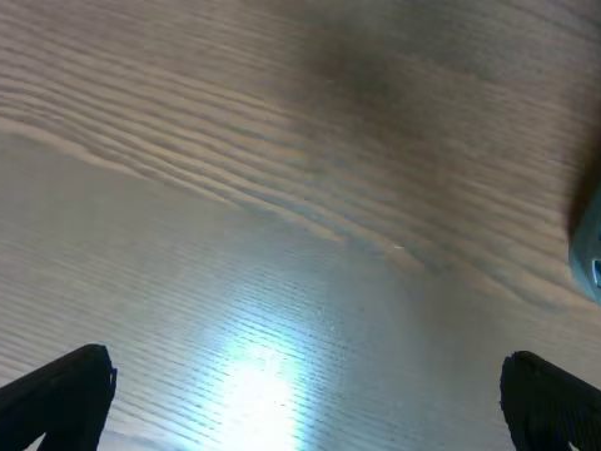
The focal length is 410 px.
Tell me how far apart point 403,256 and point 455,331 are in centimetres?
6.6

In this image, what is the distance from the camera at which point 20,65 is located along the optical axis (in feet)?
0.99

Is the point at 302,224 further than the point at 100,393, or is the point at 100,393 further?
the point at 302,224

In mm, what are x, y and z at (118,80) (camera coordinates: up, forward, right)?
(106, 299, -134)

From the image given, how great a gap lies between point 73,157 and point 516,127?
323 millimetres

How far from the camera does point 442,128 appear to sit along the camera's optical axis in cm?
28.8

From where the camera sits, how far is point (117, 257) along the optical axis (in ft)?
0.99

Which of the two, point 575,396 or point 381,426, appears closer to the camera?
point 575,396

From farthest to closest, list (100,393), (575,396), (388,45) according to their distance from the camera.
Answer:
1. (388,45)
2. (100,393)
3. (575,396)

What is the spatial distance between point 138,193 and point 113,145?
40mm

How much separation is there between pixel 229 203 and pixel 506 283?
0.21 meters

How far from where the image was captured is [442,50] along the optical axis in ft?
0.94

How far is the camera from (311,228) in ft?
0.97

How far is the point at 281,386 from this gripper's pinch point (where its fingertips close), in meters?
0.22

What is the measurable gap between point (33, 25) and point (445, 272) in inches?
13.87

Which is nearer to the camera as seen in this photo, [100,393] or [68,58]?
[100,393]

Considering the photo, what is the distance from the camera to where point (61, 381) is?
0.08m

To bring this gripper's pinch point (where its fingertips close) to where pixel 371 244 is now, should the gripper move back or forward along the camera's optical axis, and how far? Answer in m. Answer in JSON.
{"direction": "forward", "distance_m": 0.197}

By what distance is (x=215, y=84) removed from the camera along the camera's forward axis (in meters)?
0.30

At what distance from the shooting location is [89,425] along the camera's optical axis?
0.09 meters

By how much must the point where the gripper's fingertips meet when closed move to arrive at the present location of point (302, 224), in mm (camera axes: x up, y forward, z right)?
(34, 200, 1)

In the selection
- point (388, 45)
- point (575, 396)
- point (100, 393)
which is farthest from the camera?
point (388, 45)

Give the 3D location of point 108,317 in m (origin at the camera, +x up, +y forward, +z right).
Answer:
(-0.068, 0.303, -0.143)

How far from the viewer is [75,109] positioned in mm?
301

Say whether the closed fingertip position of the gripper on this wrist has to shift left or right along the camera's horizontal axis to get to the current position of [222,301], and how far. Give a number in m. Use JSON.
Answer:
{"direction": "left", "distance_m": 0.058}

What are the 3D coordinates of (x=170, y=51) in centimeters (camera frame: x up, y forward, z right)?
(12.6, 29.7, -9.4)

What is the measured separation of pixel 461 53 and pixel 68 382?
0.994 ft
